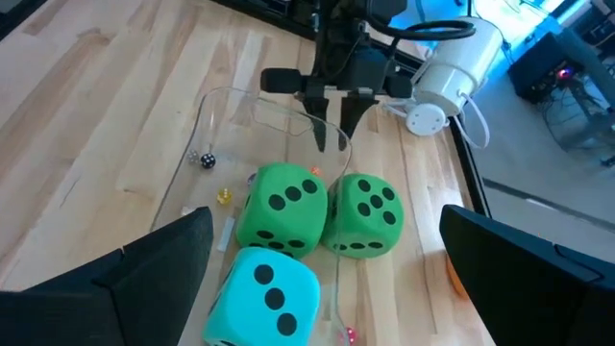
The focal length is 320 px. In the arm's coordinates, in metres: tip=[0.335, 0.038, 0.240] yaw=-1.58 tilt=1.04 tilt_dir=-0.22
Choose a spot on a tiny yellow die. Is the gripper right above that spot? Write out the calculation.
Tiny yellow die: at (225, 195)
Where the gripper would land: (247, 323)
Gap right in the image: about -0.029 m
Gap up in the image: about 0.153 m
Image right, in the arm's axes = (cos(yaw), sin(yaw)) = (cos(-1.58), sin(-1.58)) = (-0.009, -1.000)
Image up, in the arm's axes = (-sin(yaw), cos(yaw)) = (1.000, -0.009)
Move = gap right * image right + gap up * image up = -0.029 * (-0.009, -1.000) + 0.153 * (1.000, -0.009) = (0.153, 0.028) m
Target = tip + move = (0.335, 0.038) + (0.153, 0.028) = (0.488, 0.066) m
Length of the move = sqrt(0.153^2 + 0.028^2) = 0.156 m
Lined up (within 0.02 m)? 0.156 >= 0.02, so no
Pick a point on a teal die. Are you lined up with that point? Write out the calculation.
Teal die: at (263, 310)
Where the gripper would land: (247, 323)
Gap right in the image: about 0.013 m
Gap up in the image: about 0.010 m
Image right, in the arm's axes = (cos(yaw), sin(yaw)) = (cos(-1.58), sin(-1.58)) = (-0.009, -1.000)
Image up, in the arm's axes = (-sin(yaw), cos(yaw)) = (1.000, -0.009)
Move = gap right * image right + gap up * image up = 0.013 * (-0.009, -1.000) + 0.010 * (1.000, -0.009) = (0.010, -0.013) m
Target = tip + move = (0.335, 0.038) + (0.010, -0.013) = (0.345, 0.025) m
Length of the move = sqrt(0.010^2 + (-0.013)^2) = 0.016 m
Lined up (within 0.02 m)? 0.016 < 0.02, so yes
